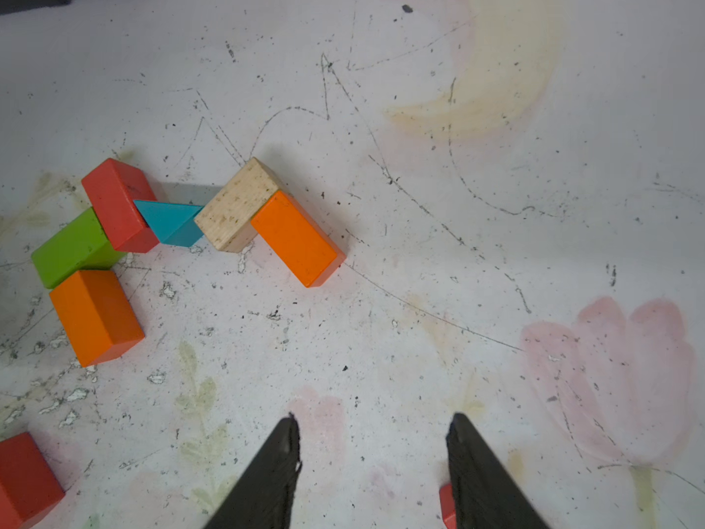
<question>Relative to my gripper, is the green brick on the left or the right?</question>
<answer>left</answer>
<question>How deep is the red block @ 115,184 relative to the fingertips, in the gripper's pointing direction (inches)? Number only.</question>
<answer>6.8</answer>
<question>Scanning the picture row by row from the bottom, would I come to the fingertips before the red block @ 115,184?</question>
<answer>yes</answer>
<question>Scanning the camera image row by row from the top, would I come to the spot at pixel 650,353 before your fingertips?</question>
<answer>yes</answer>
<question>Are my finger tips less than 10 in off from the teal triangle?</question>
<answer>yes</answer>
